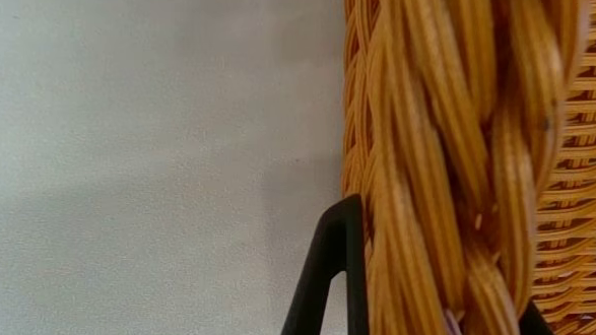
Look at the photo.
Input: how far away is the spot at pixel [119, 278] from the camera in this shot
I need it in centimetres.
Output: 14.7 cm
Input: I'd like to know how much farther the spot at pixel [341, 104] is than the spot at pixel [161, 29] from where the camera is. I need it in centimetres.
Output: 2.0 cm
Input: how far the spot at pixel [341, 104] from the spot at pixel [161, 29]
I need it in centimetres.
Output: 4.2 cm
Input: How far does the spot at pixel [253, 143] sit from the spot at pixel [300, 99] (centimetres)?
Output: 1.4 cm
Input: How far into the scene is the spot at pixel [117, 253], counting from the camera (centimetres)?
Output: 14.4 cm
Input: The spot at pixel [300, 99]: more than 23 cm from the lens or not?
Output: no
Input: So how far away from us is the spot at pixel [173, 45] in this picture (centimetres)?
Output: 12.9 cm
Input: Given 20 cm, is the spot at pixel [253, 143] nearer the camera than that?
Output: yes
